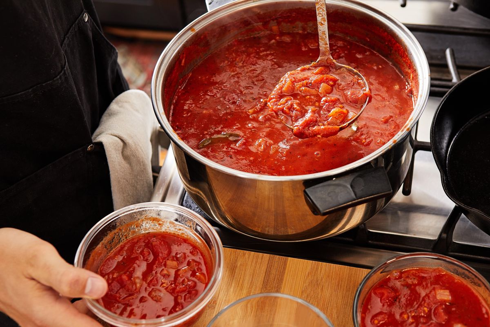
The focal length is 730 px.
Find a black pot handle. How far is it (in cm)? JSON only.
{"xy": [347, 191], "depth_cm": 66.0}
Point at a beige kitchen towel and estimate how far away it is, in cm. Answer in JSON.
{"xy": [128, 146], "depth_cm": 87.9}
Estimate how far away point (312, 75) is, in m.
0.828
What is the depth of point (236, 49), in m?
0.910
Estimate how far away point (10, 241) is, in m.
0.697
